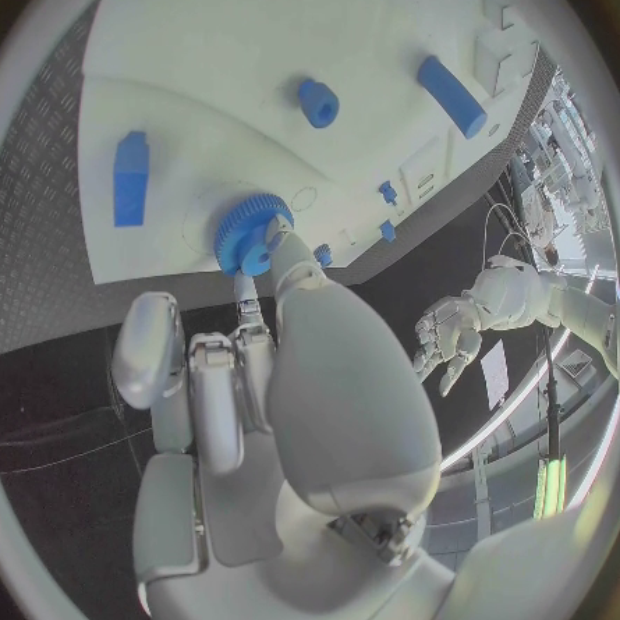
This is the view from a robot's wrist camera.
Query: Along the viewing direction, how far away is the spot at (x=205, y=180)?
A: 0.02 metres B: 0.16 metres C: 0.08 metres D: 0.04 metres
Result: C
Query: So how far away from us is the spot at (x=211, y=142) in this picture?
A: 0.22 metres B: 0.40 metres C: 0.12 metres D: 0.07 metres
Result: D
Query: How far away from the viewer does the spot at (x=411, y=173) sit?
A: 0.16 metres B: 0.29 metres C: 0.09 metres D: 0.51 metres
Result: A
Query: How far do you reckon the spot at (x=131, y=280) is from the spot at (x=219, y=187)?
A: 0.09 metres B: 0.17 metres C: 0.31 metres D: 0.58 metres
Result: A
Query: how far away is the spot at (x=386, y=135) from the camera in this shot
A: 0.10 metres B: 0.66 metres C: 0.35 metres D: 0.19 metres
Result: A
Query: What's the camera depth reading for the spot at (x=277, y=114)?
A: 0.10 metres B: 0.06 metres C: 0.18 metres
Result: B
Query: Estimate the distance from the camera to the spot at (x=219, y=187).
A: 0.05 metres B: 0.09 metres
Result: B
